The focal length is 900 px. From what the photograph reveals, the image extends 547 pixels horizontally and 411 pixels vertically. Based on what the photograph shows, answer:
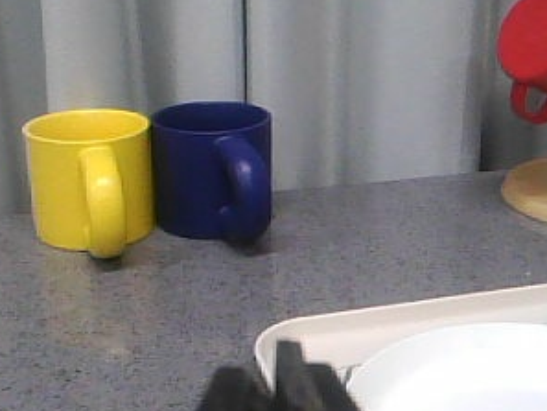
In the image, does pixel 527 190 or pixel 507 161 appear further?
pixel 507 161

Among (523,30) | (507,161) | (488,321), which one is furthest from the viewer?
(507,161)

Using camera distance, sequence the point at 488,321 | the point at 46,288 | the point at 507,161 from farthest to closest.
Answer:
the point at 507,161
the point at 46,288
the point at 488,321

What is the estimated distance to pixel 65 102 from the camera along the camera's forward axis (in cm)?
68.5

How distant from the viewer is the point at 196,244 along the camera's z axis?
2.094 feet

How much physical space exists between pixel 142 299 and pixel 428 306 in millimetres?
175

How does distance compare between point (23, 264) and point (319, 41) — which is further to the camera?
point (319, 41)

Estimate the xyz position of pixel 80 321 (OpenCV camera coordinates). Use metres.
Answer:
(-0.114, 0.069, 0.532)

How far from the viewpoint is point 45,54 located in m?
0.677

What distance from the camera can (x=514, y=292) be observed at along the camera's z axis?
0.537 m

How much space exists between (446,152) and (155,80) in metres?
0.250

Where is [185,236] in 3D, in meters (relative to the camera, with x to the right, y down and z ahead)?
(-0.064, 0.023, 0.652)

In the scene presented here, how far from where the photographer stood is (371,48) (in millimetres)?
729

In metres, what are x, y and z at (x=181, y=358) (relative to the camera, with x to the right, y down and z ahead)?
(-0.050, 0.084, 0.493)

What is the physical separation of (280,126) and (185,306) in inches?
8.77

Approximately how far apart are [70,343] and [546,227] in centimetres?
35.1

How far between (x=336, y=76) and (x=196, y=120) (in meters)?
0.126

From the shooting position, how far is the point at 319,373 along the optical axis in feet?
0.385

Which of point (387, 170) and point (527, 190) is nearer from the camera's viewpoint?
point (527, 190)

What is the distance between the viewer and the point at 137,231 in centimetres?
64.0

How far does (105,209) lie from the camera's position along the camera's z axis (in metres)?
0.577

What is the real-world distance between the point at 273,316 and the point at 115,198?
0.431ft

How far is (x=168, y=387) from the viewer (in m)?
0.465
